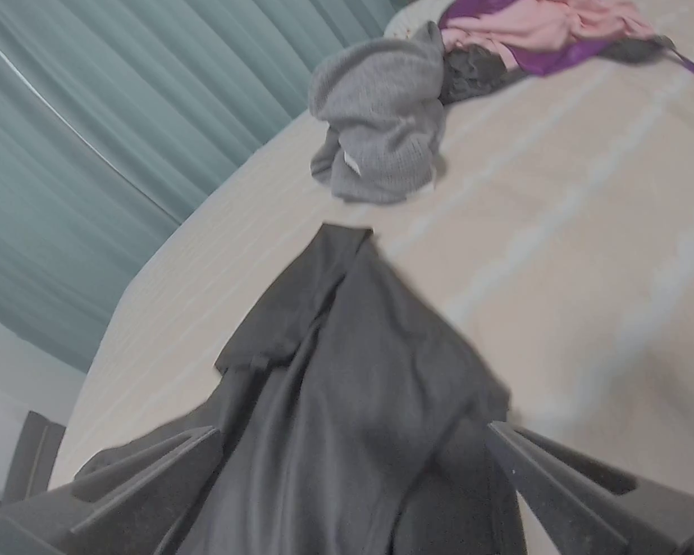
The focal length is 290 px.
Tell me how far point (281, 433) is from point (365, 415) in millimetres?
62

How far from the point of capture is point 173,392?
0.941ft

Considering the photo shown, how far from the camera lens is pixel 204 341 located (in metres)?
0.312

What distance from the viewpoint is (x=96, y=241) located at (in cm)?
133.1

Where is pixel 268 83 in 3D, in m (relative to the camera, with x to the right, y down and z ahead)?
(-0.364, -0.898, 1.184)

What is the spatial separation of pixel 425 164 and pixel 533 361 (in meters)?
0.166

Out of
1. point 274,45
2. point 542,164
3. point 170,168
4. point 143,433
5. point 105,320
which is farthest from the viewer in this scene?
point 105,320

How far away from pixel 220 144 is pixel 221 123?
9.8cm

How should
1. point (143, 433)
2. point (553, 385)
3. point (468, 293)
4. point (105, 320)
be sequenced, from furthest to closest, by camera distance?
point (105, 320), point (143, 433), point (468, 293), point (553, 385)

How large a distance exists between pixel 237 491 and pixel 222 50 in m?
1.527

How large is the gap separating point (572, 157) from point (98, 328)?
246.4 centimetres

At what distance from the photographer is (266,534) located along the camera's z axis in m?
0.126

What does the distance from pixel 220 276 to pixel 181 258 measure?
14.41 inches

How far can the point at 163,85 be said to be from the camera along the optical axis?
104.2 cm

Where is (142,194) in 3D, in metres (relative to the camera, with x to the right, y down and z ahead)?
(-1.050, -0.433, 1.285)

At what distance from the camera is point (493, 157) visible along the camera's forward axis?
0.215 m

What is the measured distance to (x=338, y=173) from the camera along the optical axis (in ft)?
0.945

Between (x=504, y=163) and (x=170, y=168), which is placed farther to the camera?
(x=170, y=168)

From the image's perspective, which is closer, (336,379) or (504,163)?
(336,379)

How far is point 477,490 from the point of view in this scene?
0.090 meters

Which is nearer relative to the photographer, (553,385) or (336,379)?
(553,385)

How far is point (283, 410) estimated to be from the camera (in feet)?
0.569

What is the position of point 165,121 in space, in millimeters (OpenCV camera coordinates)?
(-845, -737, 1134)
